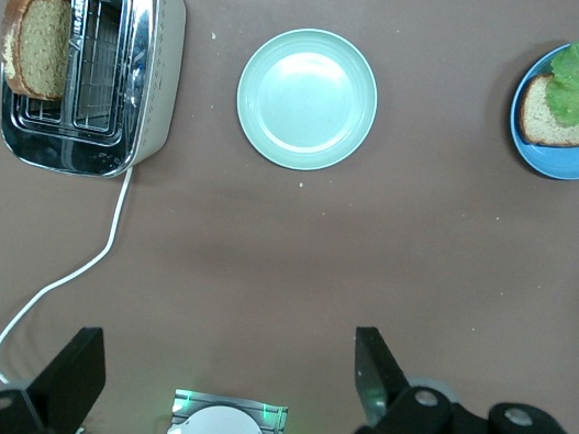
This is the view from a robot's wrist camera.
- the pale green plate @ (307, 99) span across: 0.199 m
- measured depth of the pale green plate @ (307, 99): 0.616 m
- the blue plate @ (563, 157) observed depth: 0.628 m
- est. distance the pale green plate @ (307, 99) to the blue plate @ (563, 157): 0.393 m
